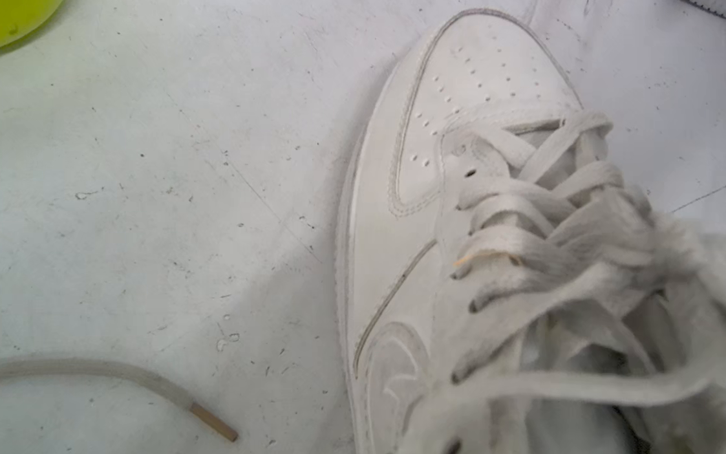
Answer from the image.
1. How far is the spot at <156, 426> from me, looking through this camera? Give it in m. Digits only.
0.157
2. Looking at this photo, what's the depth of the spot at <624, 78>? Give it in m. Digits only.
0.232
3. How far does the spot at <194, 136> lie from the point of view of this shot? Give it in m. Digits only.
0.201
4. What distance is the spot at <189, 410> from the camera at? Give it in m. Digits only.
0.159
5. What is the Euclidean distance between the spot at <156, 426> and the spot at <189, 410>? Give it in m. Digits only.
0.011
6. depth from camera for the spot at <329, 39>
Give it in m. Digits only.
0.227
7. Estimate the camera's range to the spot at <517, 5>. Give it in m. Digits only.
0.247
